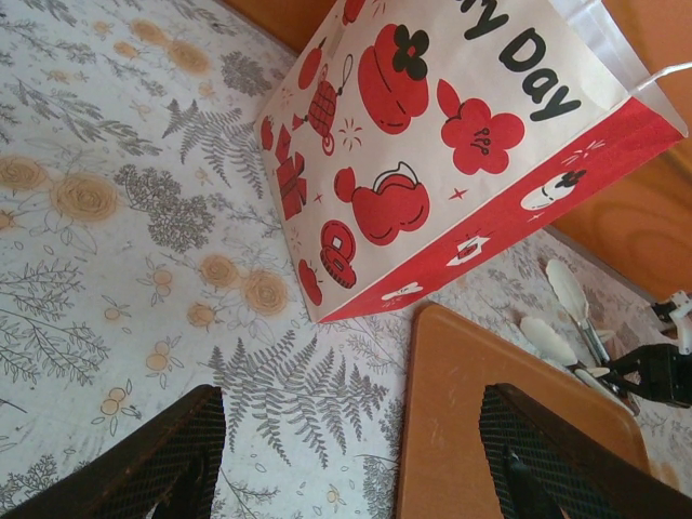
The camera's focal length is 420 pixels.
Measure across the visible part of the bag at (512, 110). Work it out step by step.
Actual size ≈ 30.4 cm
Endpoints: (271, 185), (646, 69)
Size in the image = √((646 − 271)² + (185 − 69)²) = 393 px
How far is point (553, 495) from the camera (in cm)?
6.6
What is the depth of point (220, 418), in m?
0.095
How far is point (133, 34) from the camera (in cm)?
38.7
